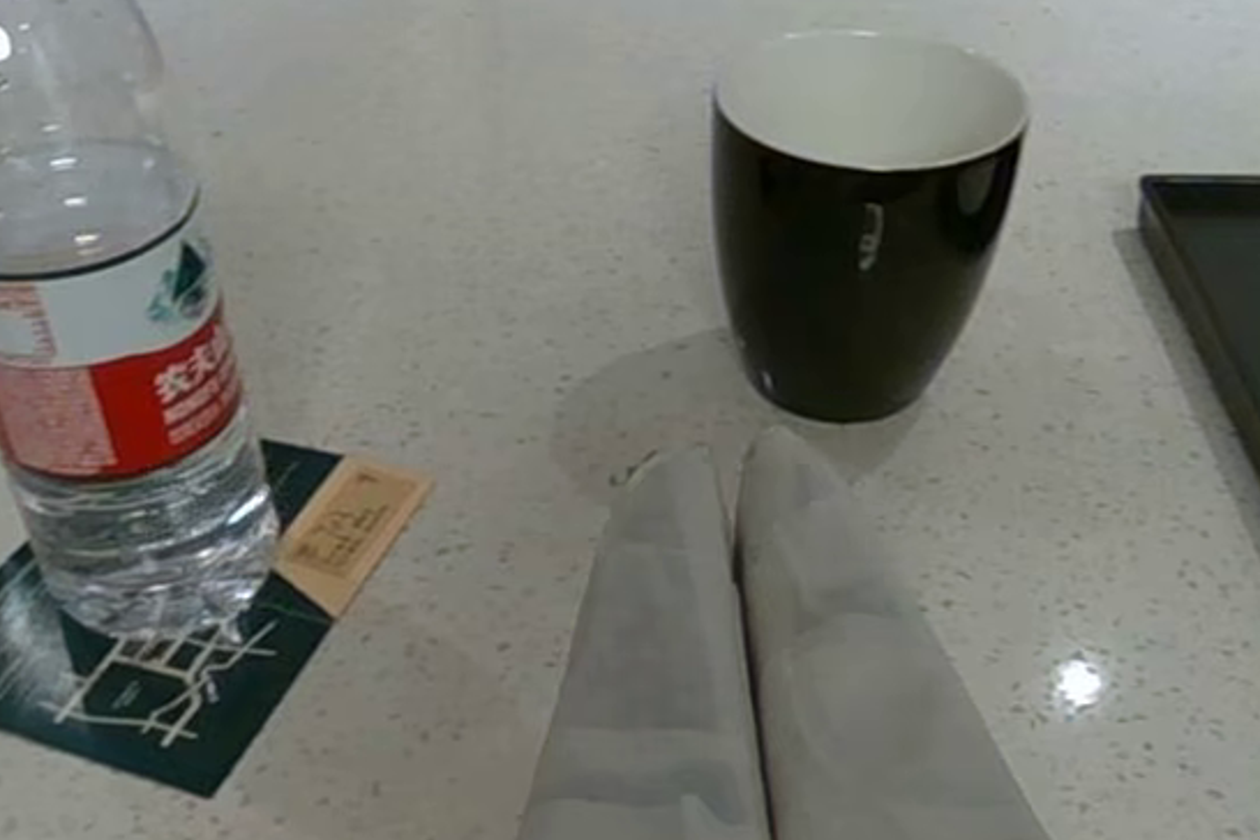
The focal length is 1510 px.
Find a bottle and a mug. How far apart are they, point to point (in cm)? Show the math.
Bottle: at (40, 171), depth ≈ 31.0 cm
Mug: at (871, 121), depth ≈ 47.2 cm
Offset across the image ≈ 21.0 cm
Depth offset = 47.2 − 31.0 = 16.2 cm
Distance = √(offset across the image² + depth offset²) = √(21.0² + 16.2²) = 26.5 cm
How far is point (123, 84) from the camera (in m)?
0.32
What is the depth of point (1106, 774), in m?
0.37
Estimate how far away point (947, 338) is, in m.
0.46
